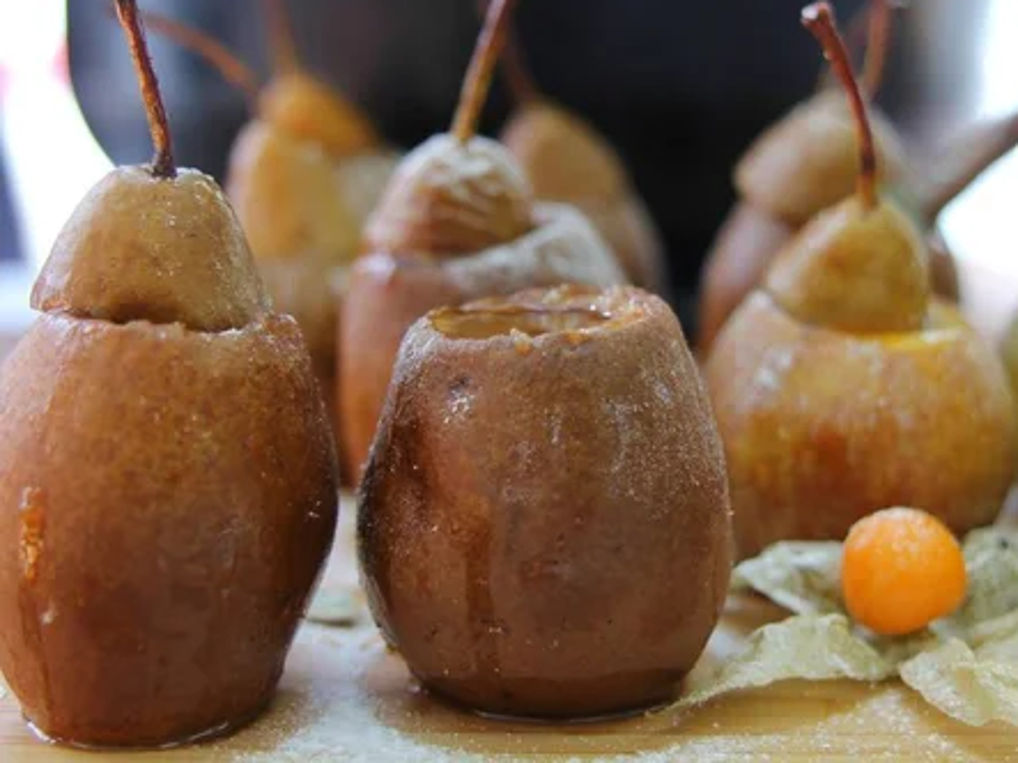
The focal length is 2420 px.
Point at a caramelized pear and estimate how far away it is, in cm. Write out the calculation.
Position in the image: (853, 375)
Endpoints: (826, 3), (862, 513)
Size in pixels = √((862 − 826)² + (513 − 3)²) = 511 px
Actual size ≈ 8.4 cm
Distance from the camera = focal length × actual size / size in pixels = 2420 × 8.4 / 511 = 39.8 cm
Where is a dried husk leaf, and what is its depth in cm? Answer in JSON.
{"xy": [957, 644], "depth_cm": 35.6}
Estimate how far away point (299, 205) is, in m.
0.477
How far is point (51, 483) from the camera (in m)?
0.320
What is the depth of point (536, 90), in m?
0.532
